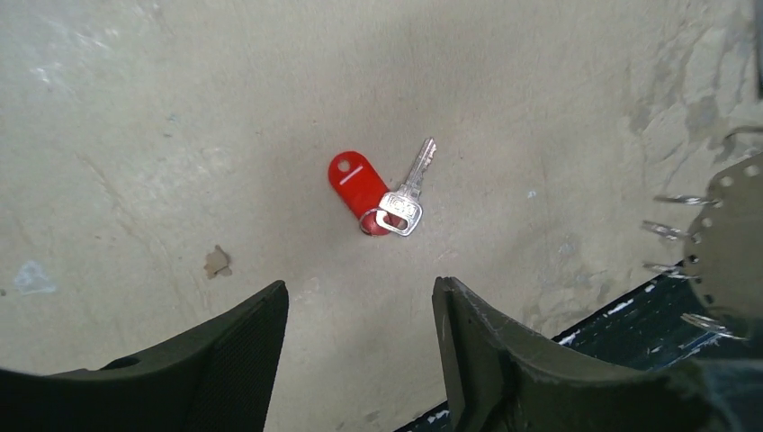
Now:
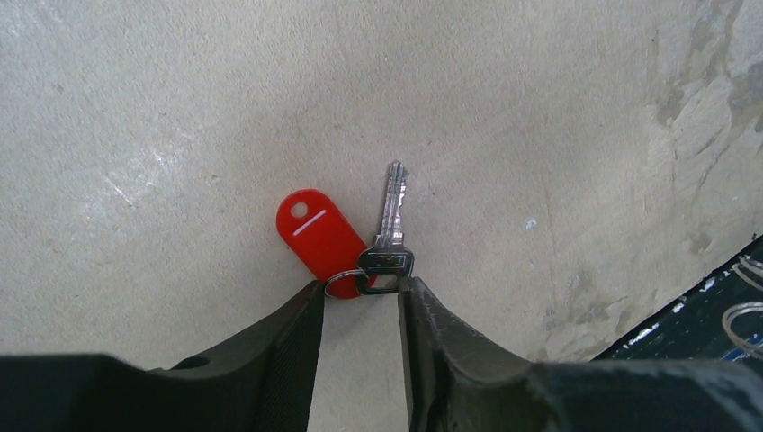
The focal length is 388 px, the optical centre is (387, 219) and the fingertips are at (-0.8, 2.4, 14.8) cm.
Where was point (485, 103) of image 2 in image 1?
[503, 97]
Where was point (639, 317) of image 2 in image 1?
[617, 291]
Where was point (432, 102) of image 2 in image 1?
[467, 90]
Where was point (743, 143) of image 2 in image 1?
[699, 157]
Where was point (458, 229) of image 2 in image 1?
[477, 188]
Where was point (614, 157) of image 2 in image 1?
[597, 152]
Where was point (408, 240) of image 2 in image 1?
[439, 190]
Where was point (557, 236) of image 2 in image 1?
[551, 207]
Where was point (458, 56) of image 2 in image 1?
[487, 62]
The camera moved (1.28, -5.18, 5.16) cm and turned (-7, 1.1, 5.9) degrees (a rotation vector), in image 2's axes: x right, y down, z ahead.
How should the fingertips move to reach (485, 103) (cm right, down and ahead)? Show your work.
Match in image 1: (503, 97)
Lens distortion: small
Without the rotation = (503, 97) rotated by (7, -1.1, -5.9) degrees = (484, 32)
Shift in y = 32 − 103 = -71 px
Pixels from centre = 32 − 219 = -187 px
Depth = (focal length × move down − pixels from centre × move ahead) / shift = (388 × (-5.18) − (-187) × 5.16) / (-71) = (-2009.84 − (-964.92)) / (-71) = -1044.92 / (-71) = 14.7 cm
Right of the camera = (x − centre x) × depth / focal length = (485 − 387) × 14.7 / 388 = 3.7 cm
Down from the camera = (y − centre y) × depth / focal length = (103 − 219) × 14.7 / 388 = -4.4 cm
Offset = (right, down, depth) − fingertips = (3.7, -4.4, 14.7) − (-0.8, 2.4, 14.8) = (4.5, -6.8, -0.1) cm
Would the fingertips close on that exact spot? no
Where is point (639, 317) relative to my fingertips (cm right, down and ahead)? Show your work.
Match in image 1: (617, 291)
Lens distortion: small
Without the rotation = (617, 291) rotated by (7, -1.1, -5.9) degrees = (608, 219)
Shift in y = 219 − 317 = -98 px
Pixels from centre = 219 − 219 = 0 px
Depth = (focal length × move down − pixels from centre × move ahead) / shift = (388 × (-5.18) − 0 × 5.16) / (-98) = (-2009.84 − 0) / (-98) = -2009.84 / (-98) = 20.5 cm
Right of the camera ≈ 13.5 cm
Down from the camera ≈ 5.2 cm
Offset = (right, down, depth) − fingertips = (13.5, 5.2, 20.5) − (-0.8, 2.4, 14.8) = (14.3, 2.8, 5.7) cm
Would the fingertips close on that exact spot? no
